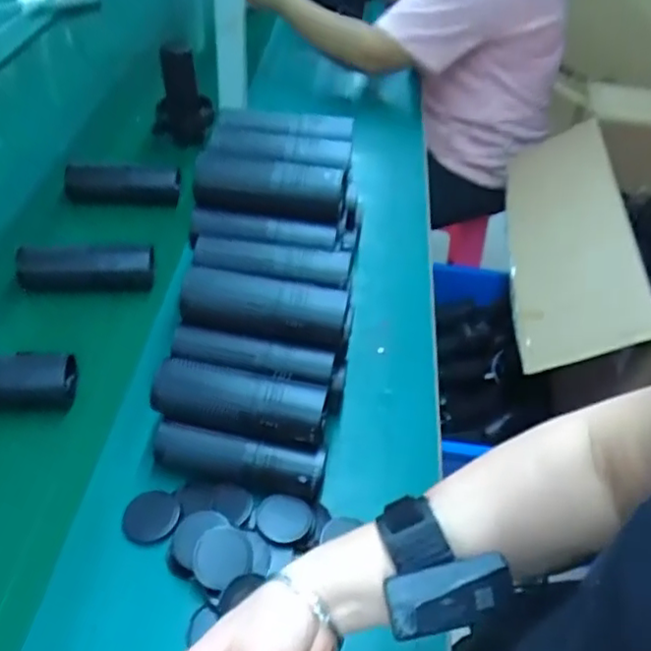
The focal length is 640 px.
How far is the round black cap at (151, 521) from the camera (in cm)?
59.9
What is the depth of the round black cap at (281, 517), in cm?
59.4
